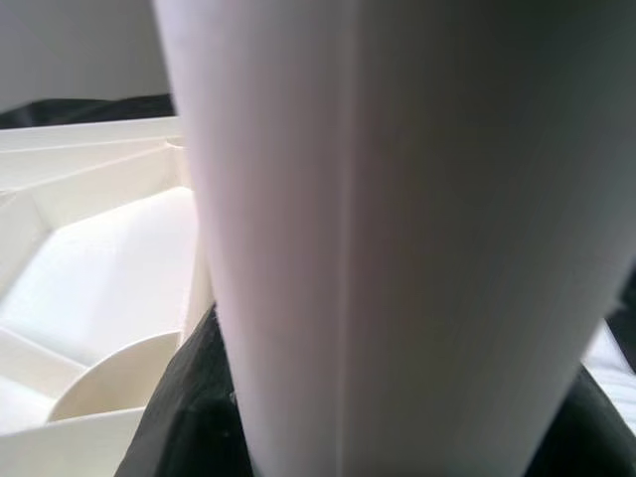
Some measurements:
Pick the farther one: the surface at (235,417) or the surface at (294,19). The surface at (235,417).
Pick the farther one: the surface at (312,157) or the surface at (209,330). The surface at (209,330).
What distance is the leg at pixel (379,238) from the camera at in meters? 0.047 m.
0.03 m: is the surface at (253,267) farther than that from the camera? (Y/N) Y.
Depth reading at the surface at (436,96) in meters? 0.040 m.
how far away is the leg at pixel (379,238) from the surface at (235,417)
In meters, please. 0.038 m.
